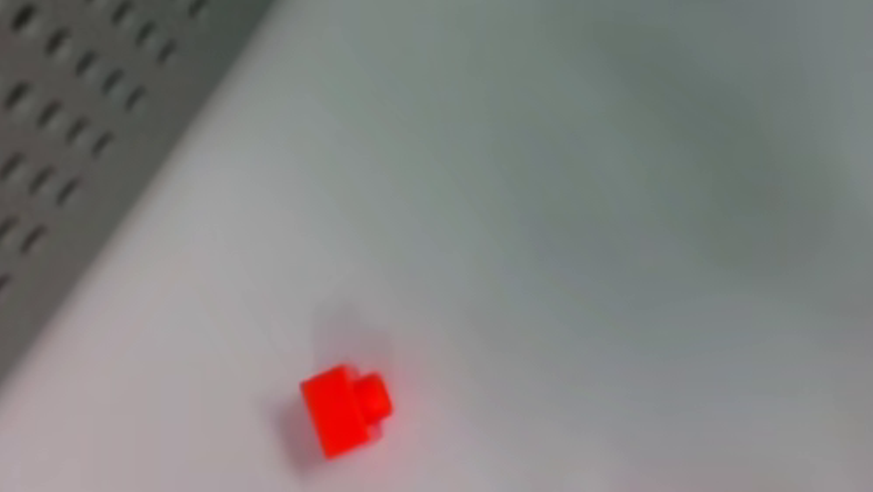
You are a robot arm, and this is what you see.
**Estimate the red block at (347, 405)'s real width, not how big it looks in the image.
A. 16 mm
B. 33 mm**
A

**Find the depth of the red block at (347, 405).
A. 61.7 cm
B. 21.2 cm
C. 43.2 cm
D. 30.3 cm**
B

